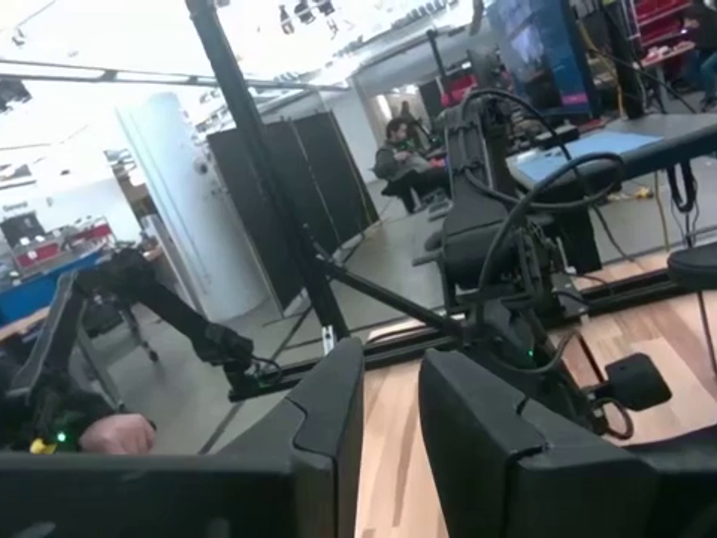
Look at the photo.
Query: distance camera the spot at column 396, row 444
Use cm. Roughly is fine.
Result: Looks like 67 centimeters.
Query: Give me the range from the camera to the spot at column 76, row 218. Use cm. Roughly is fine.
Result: It's about 455 centimeters away.
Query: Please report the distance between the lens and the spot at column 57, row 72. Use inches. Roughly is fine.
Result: Estimated at 141 inches.
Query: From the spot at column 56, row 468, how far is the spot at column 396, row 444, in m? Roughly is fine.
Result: Somewhere around 0.68 meters.
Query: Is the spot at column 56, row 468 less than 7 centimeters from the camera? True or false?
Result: True
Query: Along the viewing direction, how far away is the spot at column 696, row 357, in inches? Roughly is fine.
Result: Its depth is about 24 inches.
